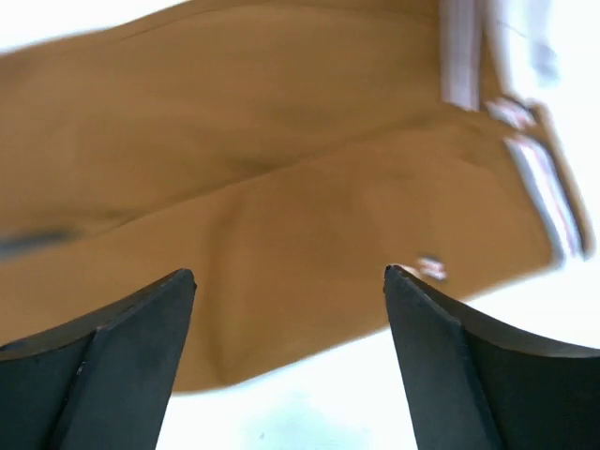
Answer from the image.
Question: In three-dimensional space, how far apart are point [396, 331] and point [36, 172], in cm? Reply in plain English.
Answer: The distance from point [396, 331] to point [36, 172] is 37.4 centimeters.

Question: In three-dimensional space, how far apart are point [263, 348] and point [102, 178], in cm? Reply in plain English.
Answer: The distance from point [263, 348] to point [102, 178] is 21.4 centimeters.

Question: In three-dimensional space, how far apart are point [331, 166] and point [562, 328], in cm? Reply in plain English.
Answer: The distance from point [331, 166] to point [562, 328] is 21.9 centimeters.

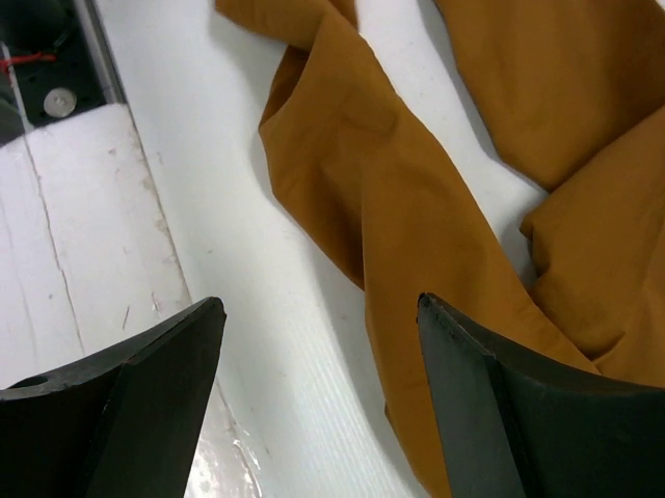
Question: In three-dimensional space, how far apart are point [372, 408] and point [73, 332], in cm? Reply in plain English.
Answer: The distance from point [372, 408] to point [73, 332] is 25.4 centimeters.

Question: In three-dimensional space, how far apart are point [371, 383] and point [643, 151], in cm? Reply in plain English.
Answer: The distance from point [371, 383] to point [643, 151] is 27.4 centimeters.

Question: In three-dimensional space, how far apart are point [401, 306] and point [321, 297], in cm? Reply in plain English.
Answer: The distance from point [401, 306] to point [321, 297] is 10.0 centimeters.

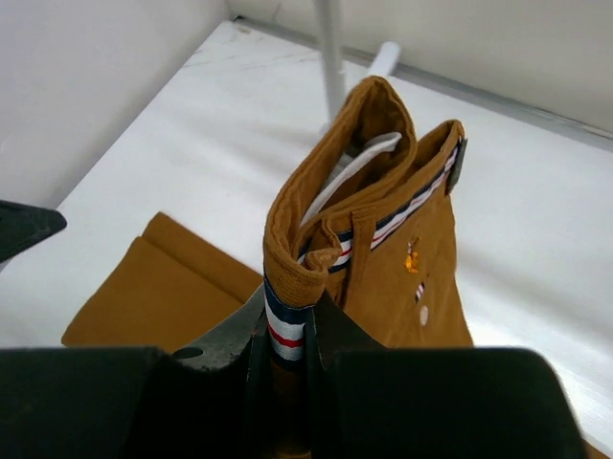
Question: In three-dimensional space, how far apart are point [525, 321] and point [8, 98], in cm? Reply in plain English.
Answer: The distance from point [525, 321] to point [8, 98] is 71.0 centimeters.

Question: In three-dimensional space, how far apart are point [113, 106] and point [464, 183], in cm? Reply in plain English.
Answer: The distance from point [113, 106] to point [464, 183] is 57.0 centimeters.

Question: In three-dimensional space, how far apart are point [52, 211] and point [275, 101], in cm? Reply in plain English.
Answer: The distance from point [52, 211] to point [275, 101] is 43.3 centimeters.

